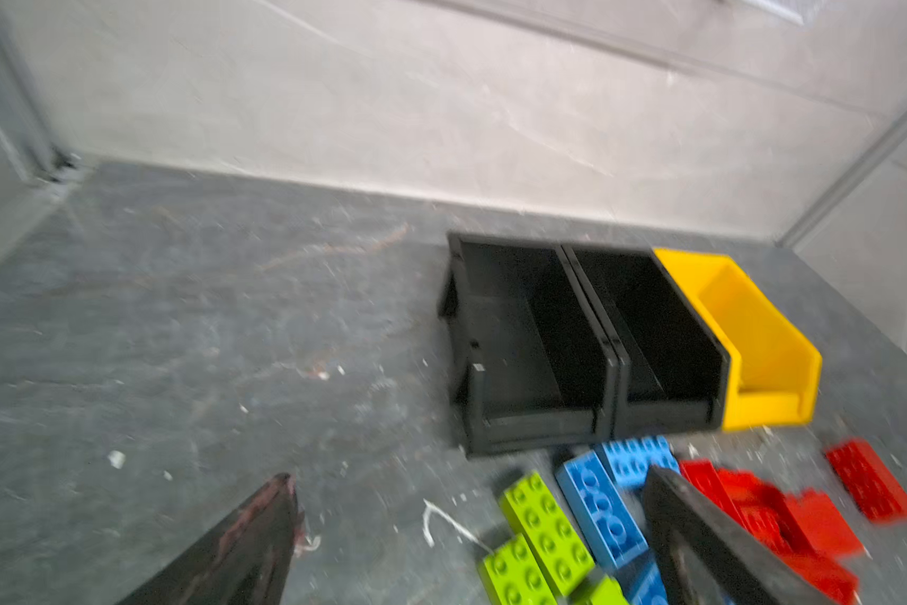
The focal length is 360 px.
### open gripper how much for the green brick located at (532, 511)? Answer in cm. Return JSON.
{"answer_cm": 3.3}

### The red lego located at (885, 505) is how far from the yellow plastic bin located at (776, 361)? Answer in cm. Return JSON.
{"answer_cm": 14.6}

